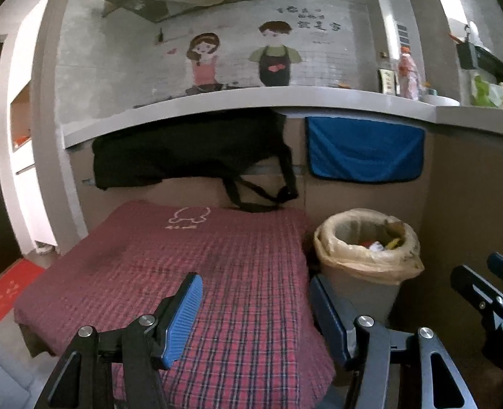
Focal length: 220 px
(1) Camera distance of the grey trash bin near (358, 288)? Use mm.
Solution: I'd estimate 384 mm.
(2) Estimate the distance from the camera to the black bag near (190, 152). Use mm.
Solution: Estimated at 588 mm.
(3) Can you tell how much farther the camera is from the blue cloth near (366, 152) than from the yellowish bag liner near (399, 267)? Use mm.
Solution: 171 mm farther.
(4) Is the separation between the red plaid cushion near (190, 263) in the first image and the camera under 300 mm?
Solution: no
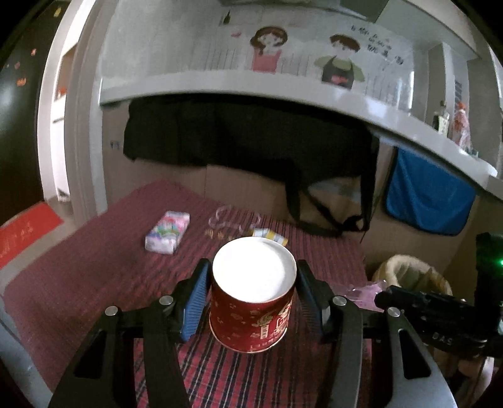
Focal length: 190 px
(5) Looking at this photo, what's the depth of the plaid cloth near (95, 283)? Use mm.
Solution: I'd say 200 mm.
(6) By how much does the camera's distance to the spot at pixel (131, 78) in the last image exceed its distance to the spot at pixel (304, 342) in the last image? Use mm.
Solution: About 358 mm.
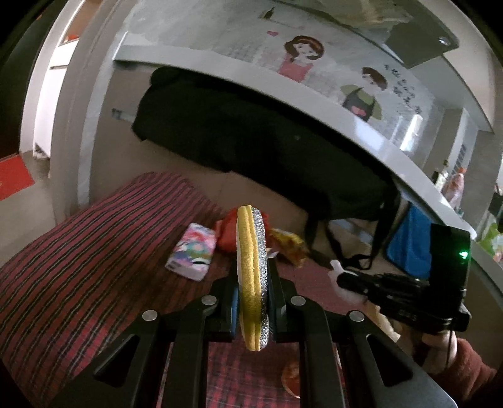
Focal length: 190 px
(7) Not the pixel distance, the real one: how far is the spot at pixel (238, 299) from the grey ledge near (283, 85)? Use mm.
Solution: Straight line: 381 mm.
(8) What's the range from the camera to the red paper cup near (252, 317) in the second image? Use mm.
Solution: 98 mm.
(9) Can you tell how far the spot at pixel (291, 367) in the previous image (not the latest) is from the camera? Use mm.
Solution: Roughly 162 mm from the viewpoint.
